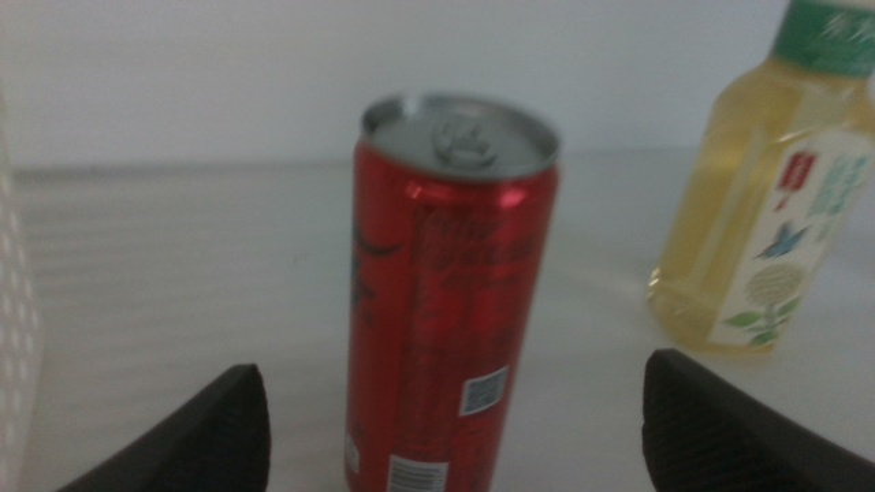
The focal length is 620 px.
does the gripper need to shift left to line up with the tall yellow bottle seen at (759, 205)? no
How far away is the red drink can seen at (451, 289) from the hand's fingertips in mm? Looks like 51 mm.
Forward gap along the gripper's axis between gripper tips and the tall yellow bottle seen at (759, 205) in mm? Approx. 165 mm.
